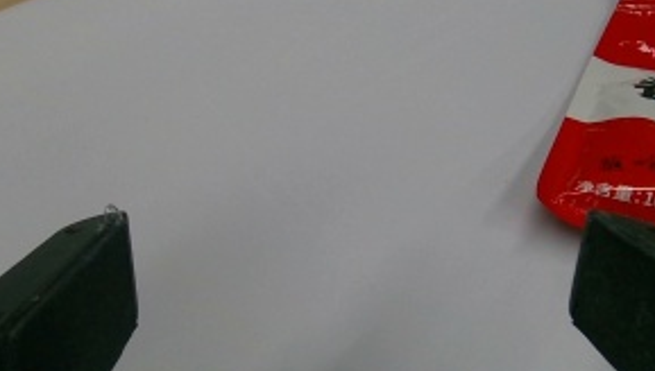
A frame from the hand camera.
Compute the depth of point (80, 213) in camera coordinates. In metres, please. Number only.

0.205

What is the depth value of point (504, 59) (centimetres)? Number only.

26.5

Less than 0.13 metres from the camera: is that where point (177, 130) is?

No

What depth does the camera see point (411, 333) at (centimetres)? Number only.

16.4

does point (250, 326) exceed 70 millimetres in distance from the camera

Yes

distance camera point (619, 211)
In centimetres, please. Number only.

17.9

